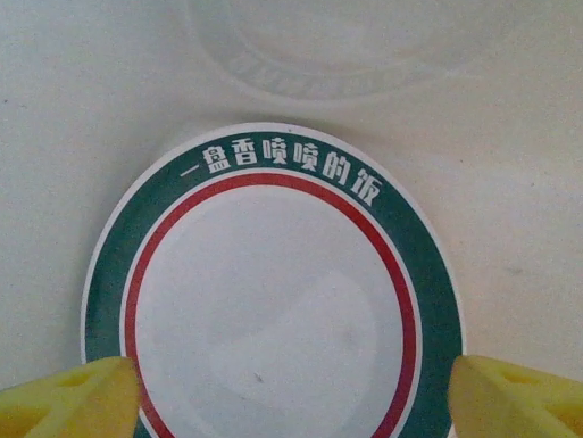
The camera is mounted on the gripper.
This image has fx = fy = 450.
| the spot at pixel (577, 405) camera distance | 7cm |
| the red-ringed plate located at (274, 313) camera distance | 21cm |
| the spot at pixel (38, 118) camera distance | 27cm |
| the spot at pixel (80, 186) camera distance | 27cm |
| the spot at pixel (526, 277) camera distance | 17cm |
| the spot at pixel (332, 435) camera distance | 20cm |
